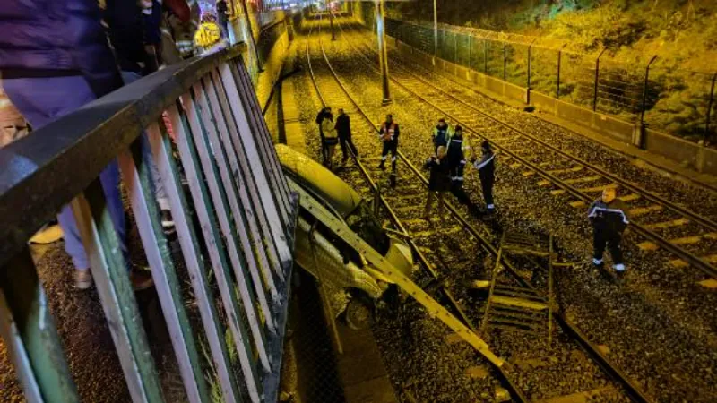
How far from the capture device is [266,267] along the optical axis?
292 centimetres

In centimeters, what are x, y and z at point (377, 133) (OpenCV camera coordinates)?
(66, -233, 1719)

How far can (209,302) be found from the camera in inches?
75.9

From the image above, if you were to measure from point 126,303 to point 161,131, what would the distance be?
2.44 feet

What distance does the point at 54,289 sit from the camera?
3910 mm

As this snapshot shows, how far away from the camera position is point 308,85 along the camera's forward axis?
86.4 ft

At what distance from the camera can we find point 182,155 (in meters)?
2.15

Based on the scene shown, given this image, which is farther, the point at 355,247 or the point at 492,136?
the point at 492,136

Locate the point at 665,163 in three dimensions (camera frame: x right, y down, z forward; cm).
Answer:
(761, -94, 1234)

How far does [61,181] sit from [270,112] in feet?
63.0

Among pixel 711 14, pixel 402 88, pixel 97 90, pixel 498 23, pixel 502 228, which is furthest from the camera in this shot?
pixel 498 23

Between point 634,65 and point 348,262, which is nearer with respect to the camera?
point 348,262

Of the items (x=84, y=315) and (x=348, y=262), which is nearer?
(x=84, y=315)

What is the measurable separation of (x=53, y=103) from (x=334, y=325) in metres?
3.26

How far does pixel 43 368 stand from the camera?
101 centimetres

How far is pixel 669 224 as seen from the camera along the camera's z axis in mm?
9320

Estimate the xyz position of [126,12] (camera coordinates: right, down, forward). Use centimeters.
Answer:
(-173, -141, 372)

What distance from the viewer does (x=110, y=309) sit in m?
1.28

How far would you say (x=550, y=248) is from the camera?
824cm

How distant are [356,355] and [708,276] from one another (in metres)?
5.84

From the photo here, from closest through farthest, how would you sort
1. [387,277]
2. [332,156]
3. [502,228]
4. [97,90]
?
[97,90], [387,277], [502,228], [332,156]

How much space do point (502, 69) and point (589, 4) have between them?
5.77m

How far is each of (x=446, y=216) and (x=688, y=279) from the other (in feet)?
14.8
